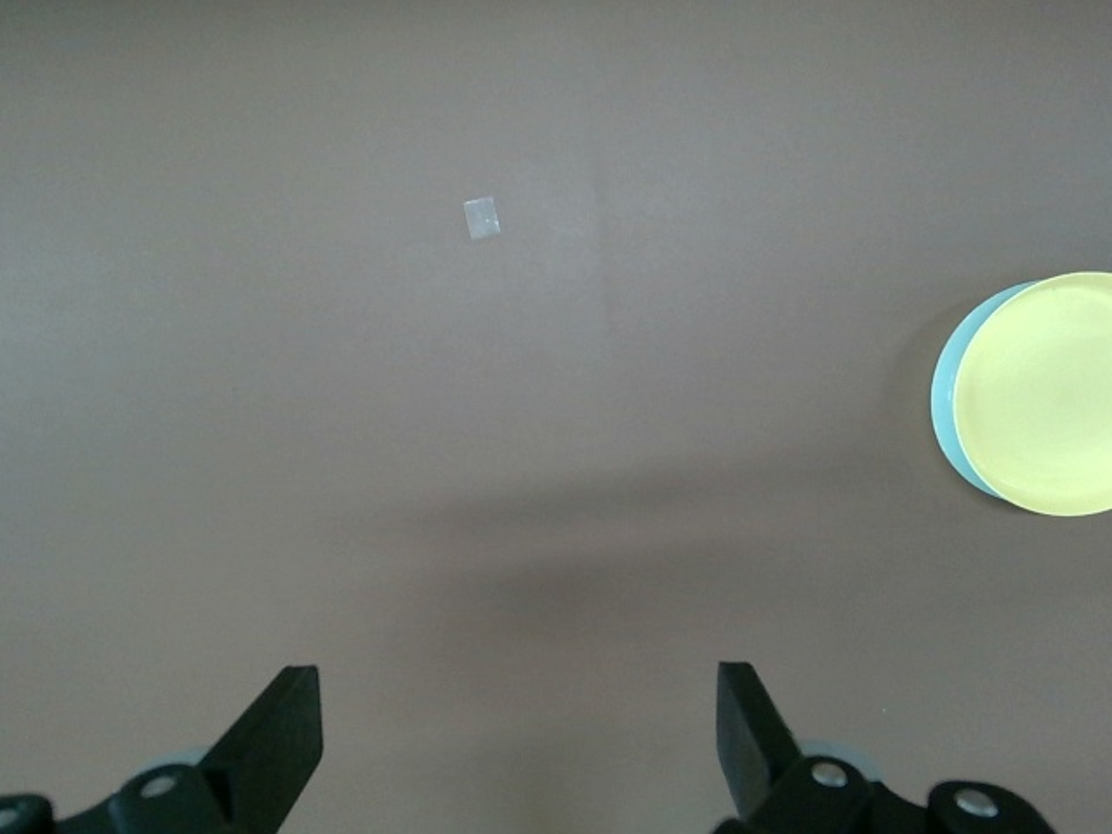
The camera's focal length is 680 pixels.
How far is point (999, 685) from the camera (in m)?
0.569
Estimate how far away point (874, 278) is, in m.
0.529
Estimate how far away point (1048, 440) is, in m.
0.522
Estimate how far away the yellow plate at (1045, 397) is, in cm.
53.4
